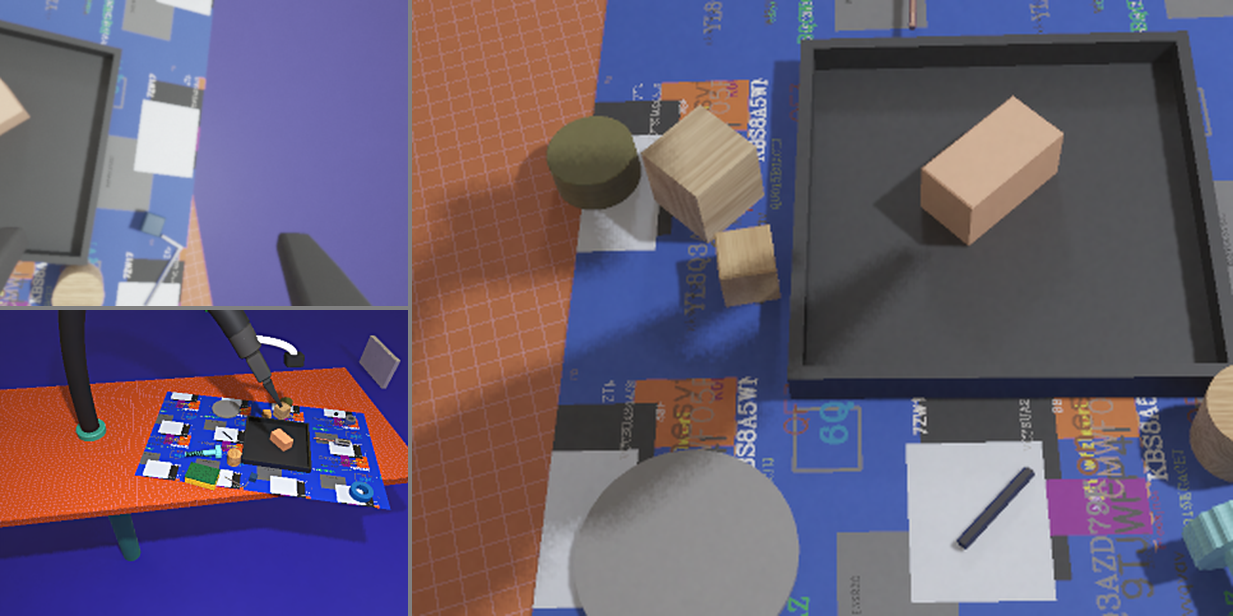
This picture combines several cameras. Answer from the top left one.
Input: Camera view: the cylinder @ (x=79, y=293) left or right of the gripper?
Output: left
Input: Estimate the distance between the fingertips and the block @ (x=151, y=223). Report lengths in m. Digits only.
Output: 0.23
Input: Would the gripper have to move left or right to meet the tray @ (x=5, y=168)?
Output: left
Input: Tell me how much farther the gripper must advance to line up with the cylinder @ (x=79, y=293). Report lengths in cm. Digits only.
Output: 11
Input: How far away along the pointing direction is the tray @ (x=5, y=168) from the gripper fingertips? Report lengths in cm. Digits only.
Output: 18
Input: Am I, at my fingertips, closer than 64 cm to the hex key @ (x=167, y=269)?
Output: yep
